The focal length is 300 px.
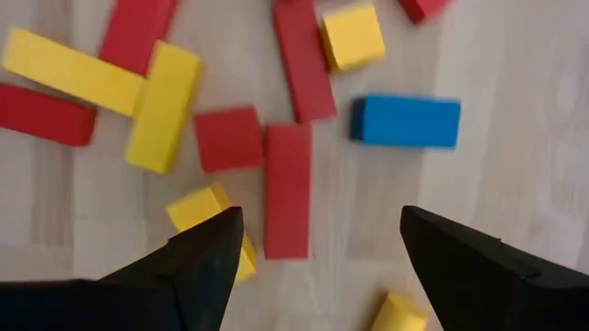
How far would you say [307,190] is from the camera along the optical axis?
0.196m

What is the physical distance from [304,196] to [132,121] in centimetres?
12.1

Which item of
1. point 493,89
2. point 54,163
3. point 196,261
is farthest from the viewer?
point 493,89

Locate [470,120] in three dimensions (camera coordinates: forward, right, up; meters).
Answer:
(0.213, 0.126, 0.033)

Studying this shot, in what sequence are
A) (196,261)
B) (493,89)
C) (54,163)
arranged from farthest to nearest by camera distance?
(493,89)
(54,163)
(196,261)

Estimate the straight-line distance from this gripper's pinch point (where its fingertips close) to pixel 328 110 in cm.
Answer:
9.7

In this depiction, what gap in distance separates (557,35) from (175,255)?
0.923ft

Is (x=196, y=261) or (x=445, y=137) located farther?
(x=445, y=137)

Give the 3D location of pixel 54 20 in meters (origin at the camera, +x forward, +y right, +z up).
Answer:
(0.179, -0.146, 0.089)

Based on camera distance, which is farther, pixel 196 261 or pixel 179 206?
pixel 179 206

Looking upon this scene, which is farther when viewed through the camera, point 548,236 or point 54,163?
point 548,236

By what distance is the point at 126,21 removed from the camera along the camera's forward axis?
0.563 ft

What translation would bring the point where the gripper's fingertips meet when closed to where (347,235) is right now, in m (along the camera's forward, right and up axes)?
(0.106, 0.027, -0.031)

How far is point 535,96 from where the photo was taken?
8.45 inches

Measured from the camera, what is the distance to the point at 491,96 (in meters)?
0.212

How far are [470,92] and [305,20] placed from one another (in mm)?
127

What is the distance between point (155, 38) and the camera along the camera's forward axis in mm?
175

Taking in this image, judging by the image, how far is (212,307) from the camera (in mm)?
80

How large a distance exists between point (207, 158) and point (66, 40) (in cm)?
13.0

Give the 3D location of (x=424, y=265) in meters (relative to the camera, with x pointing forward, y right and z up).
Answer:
(0.091, 0.040, -0.030)

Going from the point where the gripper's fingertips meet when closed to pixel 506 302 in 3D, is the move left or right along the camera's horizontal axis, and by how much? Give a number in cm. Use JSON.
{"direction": "right", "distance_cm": 3.3}

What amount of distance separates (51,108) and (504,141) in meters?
0.302

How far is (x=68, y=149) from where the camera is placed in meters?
0.190

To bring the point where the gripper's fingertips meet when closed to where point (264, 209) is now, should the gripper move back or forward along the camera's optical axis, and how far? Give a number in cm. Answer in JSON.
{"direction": "forward", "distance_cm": 8.8}

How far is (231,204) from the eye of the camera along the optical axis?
0.660 feet

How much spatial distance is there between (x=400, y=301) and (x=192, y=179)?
0.561 feet

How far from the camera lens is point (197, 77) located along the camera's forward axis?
0.611ft
